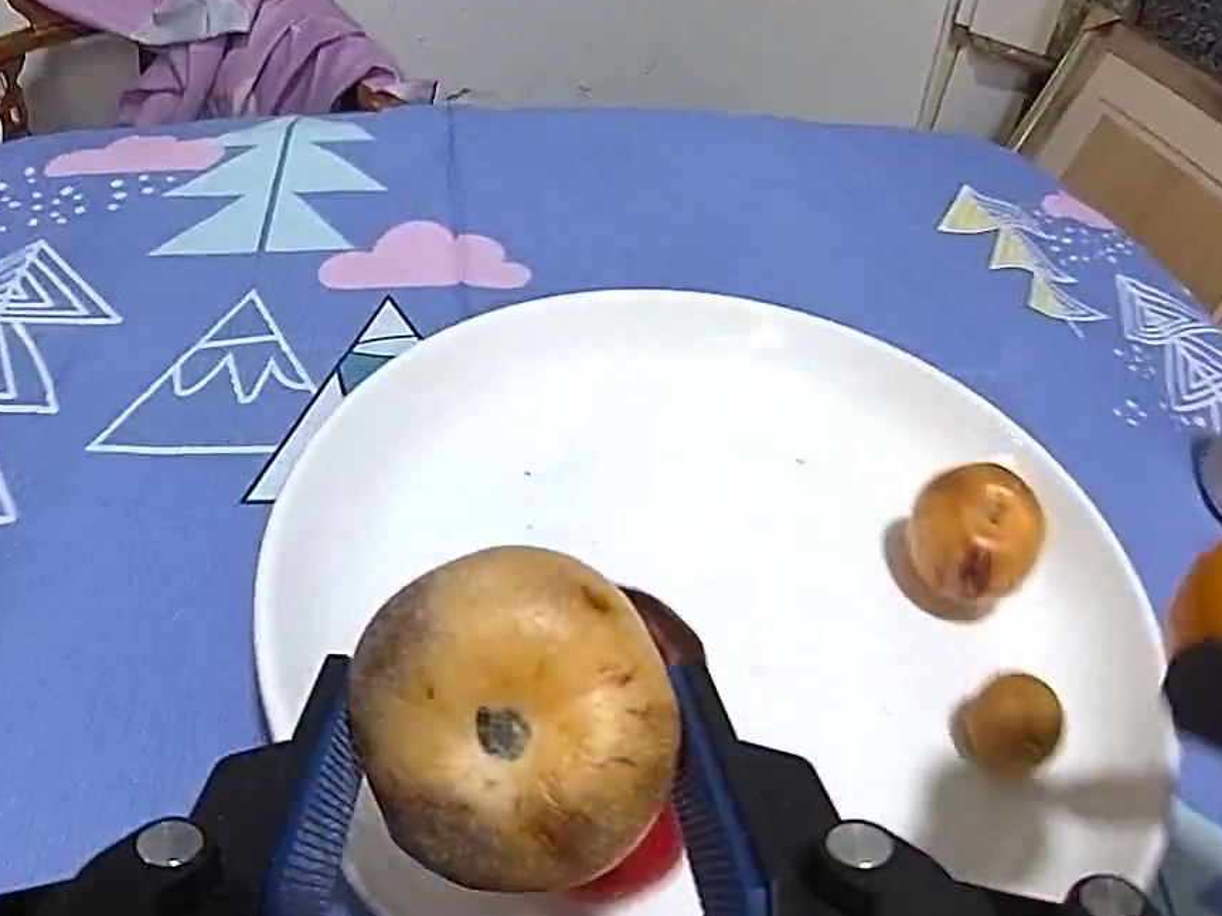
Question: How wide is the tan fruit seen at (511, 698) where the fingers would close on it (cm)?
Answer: Maybe 3.9 cm.

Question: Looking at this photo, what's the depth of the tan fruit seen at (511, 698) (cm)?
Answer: The depth is 9.8 cm.

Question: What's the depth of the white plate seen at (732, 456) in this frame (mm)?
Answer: 288 mm, roughly.

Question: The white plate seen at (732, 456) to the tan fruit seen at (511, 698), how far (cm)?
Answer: I get 20.6 cm.

